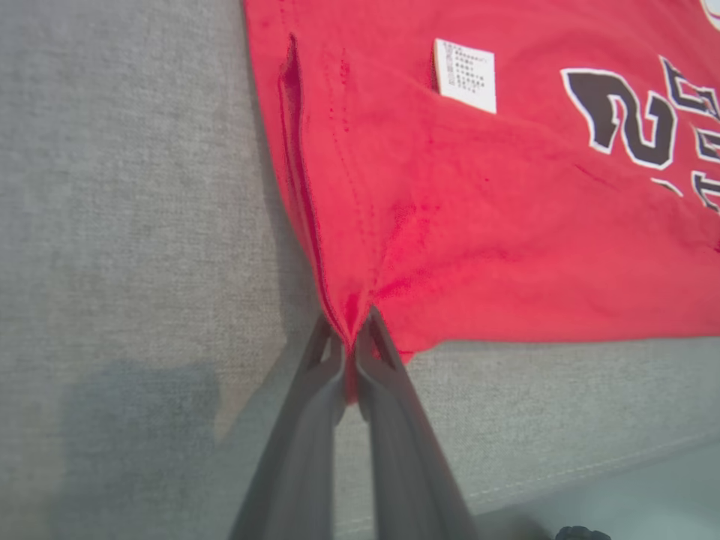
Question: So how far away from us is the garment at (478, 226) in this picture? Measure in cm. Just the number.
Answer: 14.2

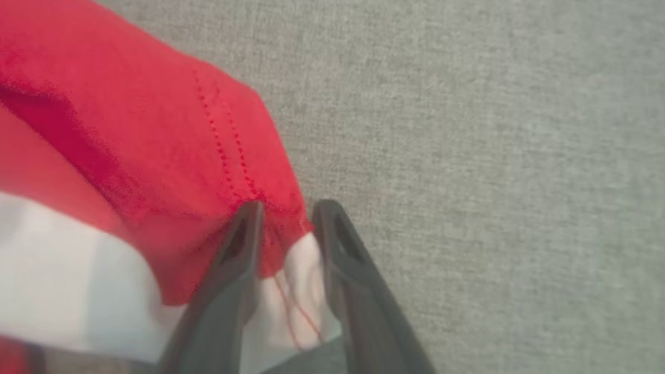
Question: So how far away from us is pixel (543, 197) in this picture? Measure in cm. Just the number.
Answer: 10.6

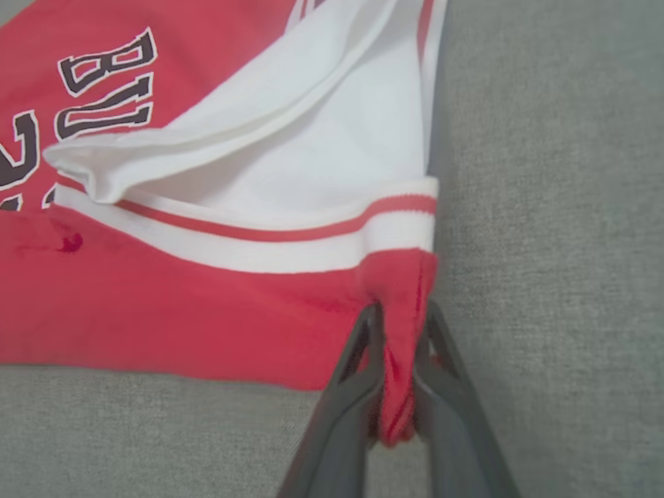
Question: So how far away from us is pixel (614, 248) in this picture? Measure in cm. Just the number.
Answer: 9.2

